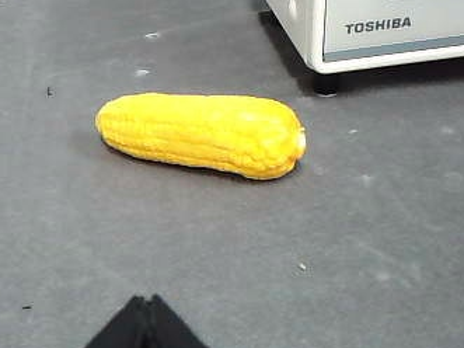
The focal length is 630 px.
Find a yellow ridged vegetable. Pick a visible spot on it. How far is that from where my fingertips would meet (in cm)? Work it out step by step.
Where the fingertips would meet: pixel (150, 342), depth ≈ 12.3 cm
Yellow ridged vegetable: pixel (251, 138), depth ≈ 35.0 cm
Forward = object depth - fingertip depth = 35.0 - 12.3 = 22.7 cm
Right of the fingertips ≈ 5.8 cm
Down from the fingertips ≈ -5.8 cm
Total distance = √(forward² + right² + down²) = √(22.7² + 5.8² + (-5.8)²) = 24.1 cm
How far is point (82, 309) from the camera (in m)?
0.302
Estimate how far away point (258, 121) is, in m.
0.350
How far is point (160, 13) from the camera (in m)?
0.631
